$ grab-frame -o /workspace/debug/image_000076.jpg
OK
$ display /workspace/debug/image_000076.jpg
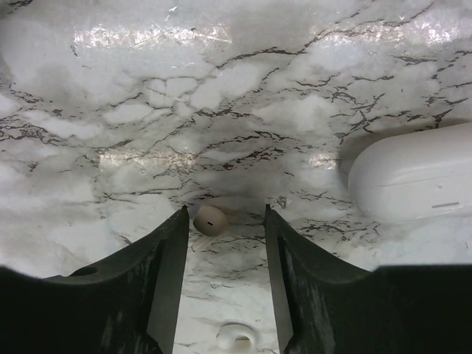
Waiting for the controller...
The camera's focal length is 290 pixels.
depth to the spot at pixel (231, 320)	18.7 centimetres
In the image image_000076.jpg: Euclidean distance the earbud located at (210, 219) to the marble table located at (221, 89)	6.7 centimetres
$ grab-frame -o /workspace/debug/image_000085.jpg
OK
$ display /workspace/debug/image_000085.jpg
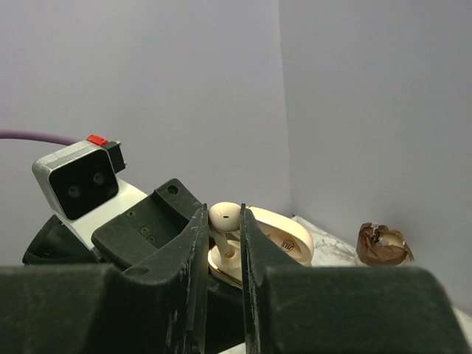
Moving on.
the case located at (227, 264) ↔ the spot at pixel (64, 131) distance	56.8 centimetres
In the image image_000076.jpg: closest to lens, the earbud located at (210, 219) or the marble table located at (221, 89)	the marble table
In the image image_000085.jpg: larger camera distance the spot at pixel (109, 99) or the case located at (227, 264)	the spot at pixel (109, 99)
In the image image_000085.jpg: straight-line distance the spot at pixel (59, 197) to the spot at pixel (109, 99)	49.7 centimetres
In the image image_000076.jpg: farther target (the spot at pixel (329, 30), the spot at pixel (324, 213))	the spot at pixel (324, 213)
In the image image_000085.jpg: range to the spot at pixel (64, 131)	58.4 centimetres
